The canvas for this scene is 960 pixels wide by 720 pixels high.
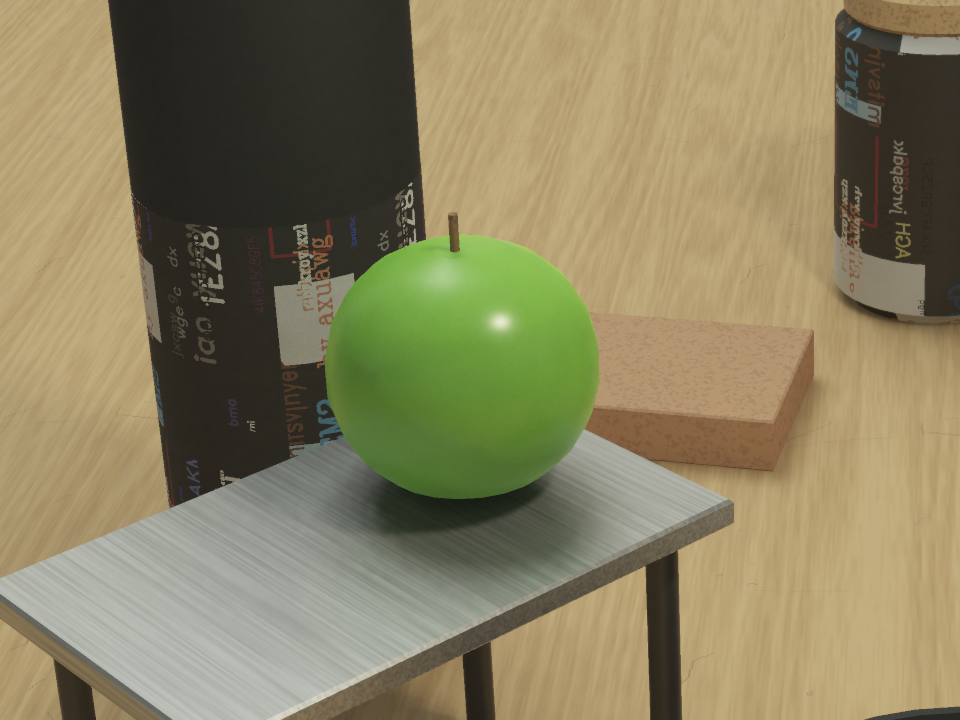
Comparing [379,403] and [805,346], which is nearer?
[379,403]

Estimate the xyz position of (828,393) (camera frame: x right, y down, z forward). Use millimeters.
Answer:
(131, 13, 976)

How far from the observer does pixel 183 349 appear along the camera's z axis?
2.547 feet

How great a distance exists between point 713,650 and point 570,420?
180 millimetres

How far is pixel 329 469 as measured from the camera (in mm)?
705

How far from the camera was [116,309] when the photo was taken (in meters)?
1.08

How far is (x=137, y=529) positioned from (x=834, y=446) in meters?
0.34

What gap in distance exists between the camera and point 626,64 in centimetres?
132.4

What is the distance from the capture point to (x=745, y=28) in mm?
1365

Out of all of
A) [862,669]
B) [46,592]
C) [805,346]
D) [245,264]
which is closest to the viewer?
[46,592]

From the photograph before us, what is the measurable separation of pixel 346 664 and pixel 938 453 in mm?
371

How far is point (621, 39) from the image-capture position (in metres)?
1.36

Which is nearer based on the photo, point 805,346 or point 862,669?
point 862,669

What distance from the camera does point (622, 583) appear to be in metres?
0.86

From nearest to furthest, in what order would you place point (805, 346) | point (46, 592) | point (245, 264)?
point (46, 592)
point (245, 264)
point (805, 346)

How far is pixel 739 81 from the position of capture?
4.238ft

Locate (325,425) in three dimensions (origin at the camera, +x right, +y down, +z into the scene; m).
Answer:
(-0.046, 0.020, 0.777)

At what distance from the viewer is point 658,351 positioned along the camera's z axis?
97.0 centimetres

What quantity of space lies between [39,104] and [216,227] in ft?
1.95

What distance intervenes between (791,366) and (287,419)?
9.77 inches

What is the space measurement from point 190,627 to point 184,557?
35 millimetres

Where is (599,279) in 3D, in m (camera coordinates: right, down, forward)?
(0.050, -0.034, 1.083)

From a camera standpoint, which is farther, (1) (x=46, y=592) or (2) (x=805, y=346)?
(2) (x=805, y=346)
